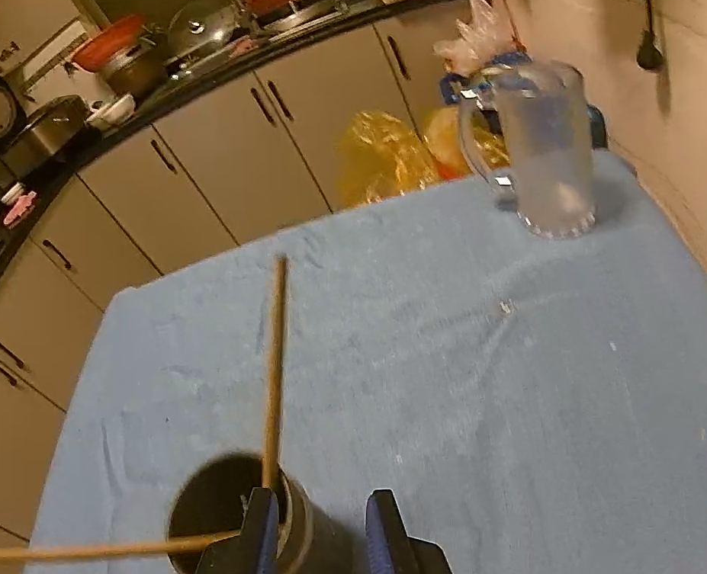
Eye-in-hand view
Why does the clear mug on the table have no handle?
The clear mug does have a handle, on its left side.
Can you tell how far the spot at pixel (1,48) is from the camera?
141.7 cm
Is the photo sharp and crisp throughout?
No, the photo looks somewhat soft and grainy, with blurry areas.
camera to the dark metal cup at (304,564) distance pls
21.4 cm
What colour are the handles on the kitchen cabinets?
Black or very dark
Give me the range from the camera to the spot at pixel (29,36).
143.1 cm
depth check: the spot at pixel (319,460) vs the spot at pixel (347,186), which is farther
The spot at pixel (347,186)
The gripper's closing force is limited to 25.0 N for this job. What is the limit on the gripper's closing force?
25.0 N
